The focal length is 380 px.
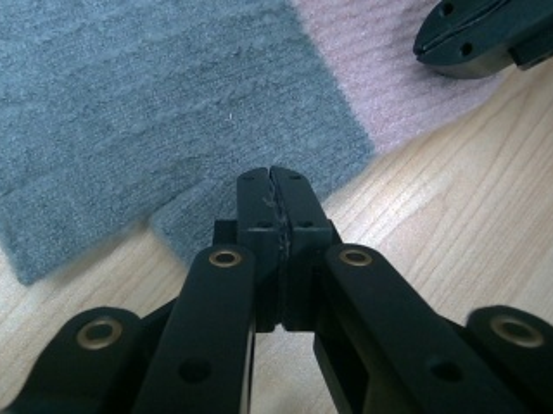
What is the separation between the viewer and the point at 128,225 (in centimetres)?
10.4

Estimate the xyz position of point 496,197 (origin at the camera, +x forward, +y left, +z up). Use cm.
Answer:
(13.3, -7.4, 0.3)

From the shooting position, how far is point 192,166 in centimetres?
10.6

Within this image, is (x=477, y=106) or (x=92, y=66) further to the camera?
(x=477, y=106)

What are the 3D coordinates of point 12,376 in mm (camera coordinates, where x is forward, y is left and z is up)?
(94, 71, -46)

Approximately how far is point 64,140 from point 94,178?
14 millimetres

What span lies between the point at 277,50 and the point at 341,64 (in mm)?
22

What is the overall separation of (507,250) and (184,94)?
4.58 inches

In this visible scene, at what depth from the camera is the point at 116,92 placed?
104 millimetres

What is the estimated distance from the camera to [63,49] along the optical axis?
10.2 centimetres

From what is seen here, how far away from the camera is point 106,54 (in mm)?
105

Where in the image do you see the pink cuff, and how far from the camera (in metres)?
(393, 75), 0.127 metres

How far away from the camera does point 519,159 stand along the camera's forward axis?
137 mm

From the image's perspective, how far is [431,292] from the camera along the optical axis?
0.123 meters

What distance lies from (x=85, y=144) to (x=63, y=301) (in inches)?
1.75

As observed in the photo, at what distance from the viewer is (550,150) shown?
141mm

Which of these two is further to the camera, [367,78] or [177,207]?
[367,78]
